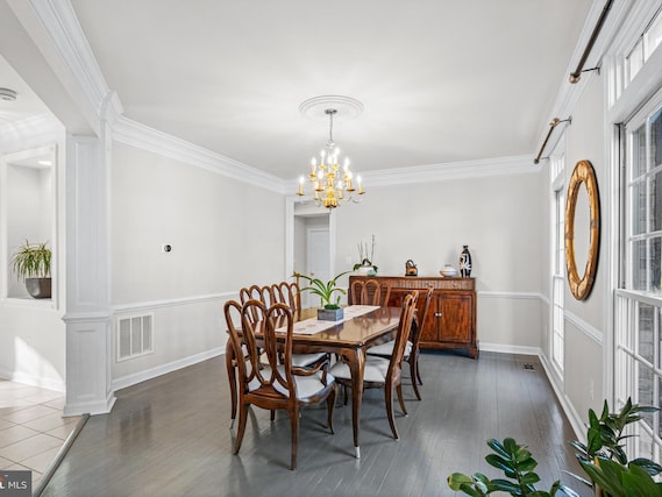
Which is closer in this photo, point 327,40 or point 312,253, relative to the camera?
point 327,40

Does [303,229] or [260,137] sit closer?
[260,137]

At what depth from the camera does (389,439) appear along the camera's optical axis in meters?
2.92

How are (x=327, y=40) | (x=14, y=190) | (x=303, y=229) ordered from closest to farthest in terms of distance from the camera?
1. (x=327, y=40)
2. (x=14, y=190)
3. (x=303, y=229)

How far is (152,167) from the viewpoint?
174 inches

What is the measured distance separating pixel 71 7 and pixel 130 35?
35 centimetres

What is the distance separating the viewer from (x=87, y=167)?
3455 millimetres

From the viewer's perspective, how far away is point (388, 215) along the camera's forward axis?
6.42 meters

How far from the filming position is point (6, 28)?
190cm

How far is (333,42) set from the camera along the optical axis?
8.58ft

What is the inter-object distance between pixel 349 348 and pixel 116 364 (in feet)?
8.73

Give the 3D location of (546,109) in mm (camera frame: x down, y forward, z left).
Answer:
(-1283, 3818, -1992)

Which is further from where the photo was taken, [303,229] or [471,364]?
[303,229]

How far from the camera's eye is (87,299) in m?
3.43

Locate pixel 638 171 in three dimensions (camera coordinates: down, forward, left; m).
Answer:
(-0.40, 2.17, -1.61)

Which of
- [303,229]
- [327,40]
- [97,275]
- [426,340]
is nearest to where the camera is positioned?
[327,40]

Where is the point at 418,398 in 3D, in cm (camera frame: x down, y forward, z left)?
(137, 373, -79)

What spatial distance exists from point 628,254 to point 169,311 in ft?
14.0

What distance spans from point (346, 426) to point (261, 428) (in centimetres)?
65

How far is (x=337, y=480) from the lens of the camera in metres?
2.39

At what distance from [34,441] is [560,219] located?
5184 mm

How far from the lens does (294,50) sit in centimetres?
271

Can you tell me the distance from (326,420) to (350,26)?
2.83m
